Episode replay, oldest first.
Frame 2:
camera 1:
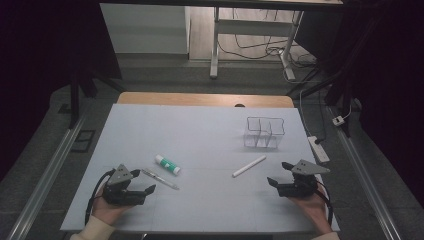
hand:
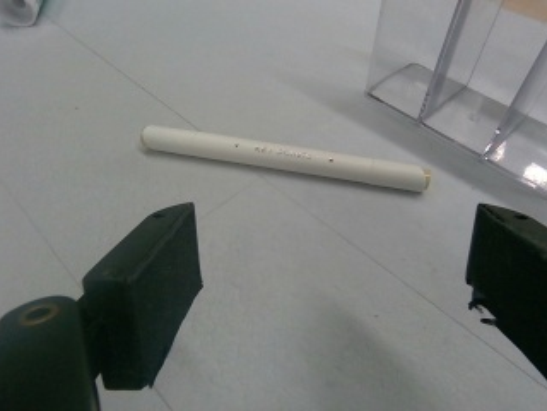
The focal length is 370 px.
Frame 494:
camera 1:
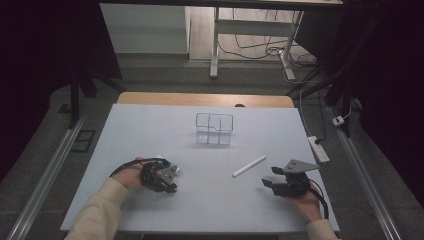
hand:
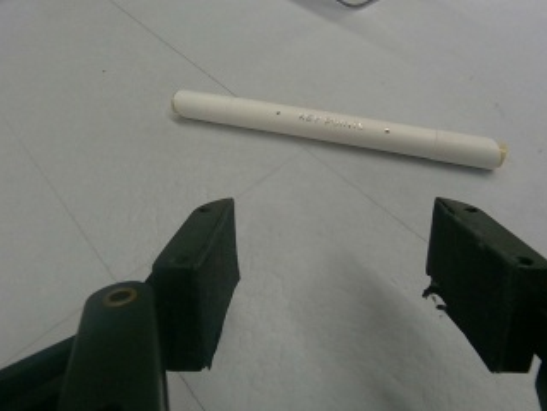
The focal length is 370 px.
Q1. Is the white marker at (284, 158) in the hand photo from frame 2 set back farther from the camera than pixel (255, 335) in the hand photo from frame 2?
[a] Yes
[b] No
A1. [a]

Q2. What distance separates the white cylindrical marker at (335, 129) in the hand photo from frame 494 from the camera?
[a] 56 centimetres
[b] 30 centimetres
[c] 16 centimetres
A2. [c]

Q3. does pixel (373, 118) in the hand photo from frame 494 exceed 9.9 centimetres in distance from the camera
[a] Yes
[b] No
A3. [a]

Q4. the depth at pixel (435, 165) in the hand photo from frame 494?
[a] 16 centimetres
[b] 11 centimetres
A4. [a]

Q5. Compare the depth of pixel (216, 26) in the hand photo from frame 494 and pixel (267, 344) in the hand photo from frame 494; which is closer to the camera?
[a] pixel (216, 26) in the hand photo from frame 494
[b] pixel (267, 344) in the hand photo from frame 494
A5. [b]

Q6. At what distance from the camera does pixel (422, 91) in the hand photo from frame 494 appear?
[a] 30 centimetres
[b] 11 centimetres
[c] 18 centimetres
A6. [c]

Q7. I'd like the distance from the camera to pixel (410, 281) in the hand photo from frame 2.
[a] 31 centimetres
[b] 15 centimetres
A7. [b]

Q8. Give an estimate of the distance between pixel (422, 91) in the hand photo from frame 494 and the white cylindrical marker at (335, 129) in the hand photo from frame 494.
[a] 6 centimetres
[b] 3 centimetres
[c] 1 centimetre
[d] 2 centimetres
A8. [a]

